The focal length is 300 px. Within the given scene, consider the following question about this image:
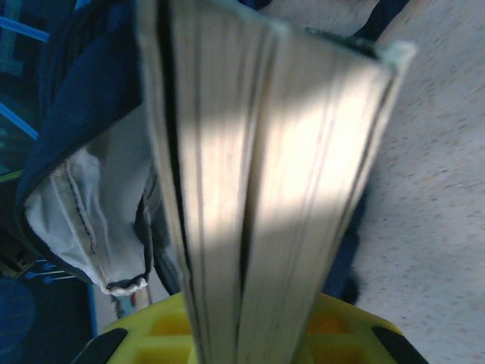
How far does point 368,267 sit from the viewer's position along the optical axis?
257mm

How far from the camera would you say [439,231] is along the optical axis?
22.1cm

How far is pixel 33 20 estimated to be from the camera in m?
0.453

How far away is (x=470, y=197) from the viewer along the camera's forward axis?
20.8 centimetres

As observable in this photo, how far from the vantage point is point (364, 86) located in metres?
0.043

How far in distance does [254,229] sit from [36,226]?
0.207 meters

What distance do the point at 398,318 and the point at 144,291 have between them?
1.456 ft

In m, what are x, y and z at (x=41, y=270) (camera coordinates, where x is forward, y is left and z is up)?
(0.785, 0.541, -0.228)

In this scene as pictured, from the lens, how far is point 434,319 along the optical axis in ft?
0.718

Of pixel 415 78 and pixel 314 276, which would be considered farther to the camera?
pixel 415 78

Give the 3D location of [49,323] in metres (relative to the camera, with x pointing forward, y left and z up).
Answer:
(0.737, 0.489, -0.350)

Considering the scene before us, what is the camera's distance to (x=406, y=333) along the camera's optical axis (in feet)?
0.761

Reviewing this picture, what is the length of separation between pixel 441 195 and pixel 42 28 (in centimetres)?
58.8

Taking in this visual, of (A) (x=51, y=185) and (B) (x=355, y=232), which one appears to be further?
(B) (x=355, y=232)

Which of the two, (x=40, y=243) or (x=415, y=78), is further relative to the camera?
(x=415, y=78)

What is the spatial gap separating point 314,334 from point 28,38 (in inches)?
24.01

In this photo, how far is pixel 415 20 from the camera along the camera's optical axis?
0.241m

